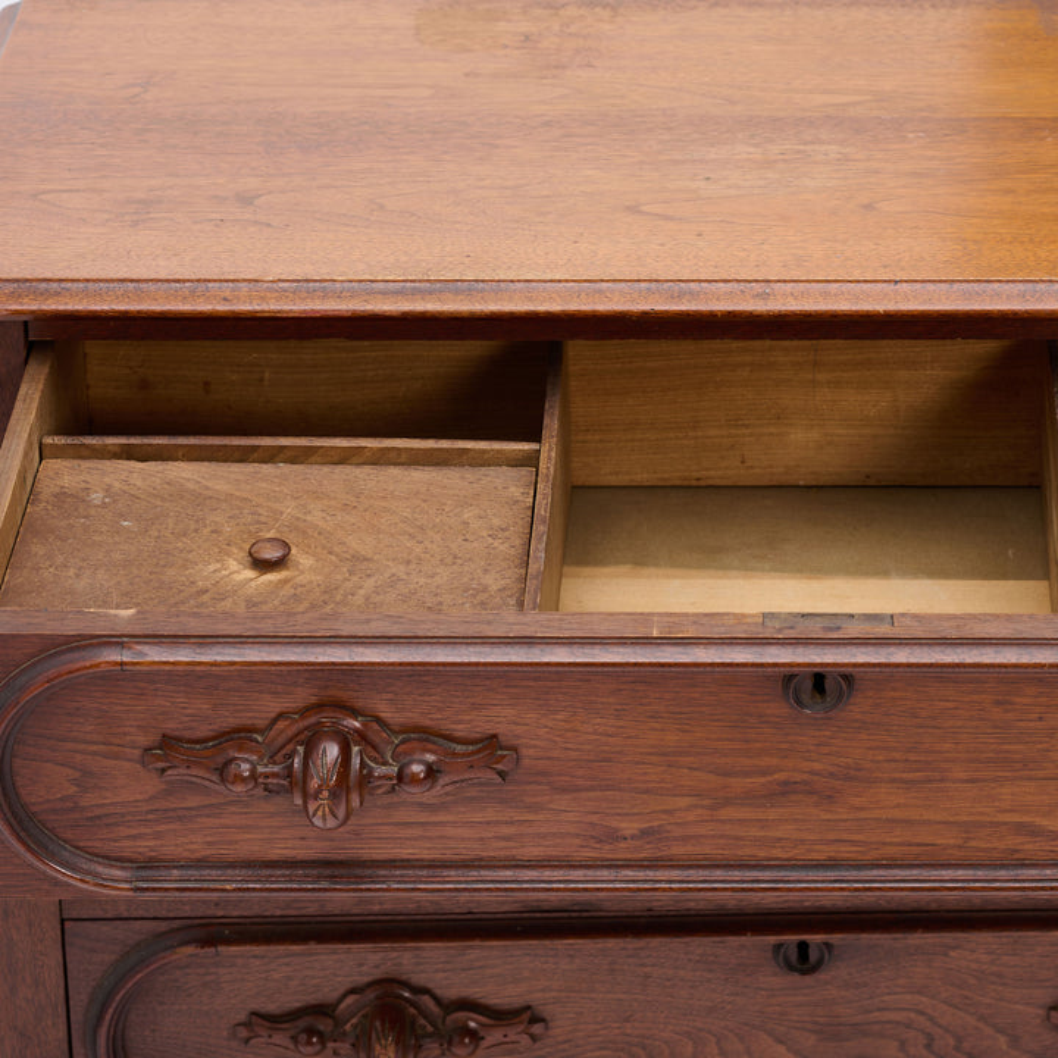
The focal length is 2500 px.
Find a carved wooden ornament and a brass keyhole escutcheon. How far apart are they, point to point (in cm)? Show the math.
Carved wooden ornament: at (329, 761), depth: about 118.0 cm
Brass keyhole escutcheon: at (817, 691), depth: about 117.7 cm
Offset in the image plane: about 23.2 cm
Depth offset = 118.0 - 117.7 = 0.3 cm
Straight-line distance = sqrt(offset in the image plane^2 + depth offset^2) = sqrt(23.2^2 + 0.3^2) = 23.2 cm
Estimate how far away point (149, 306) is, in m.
1.227
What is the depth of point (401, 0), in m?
1.501
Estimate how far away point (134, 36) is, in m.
1.464
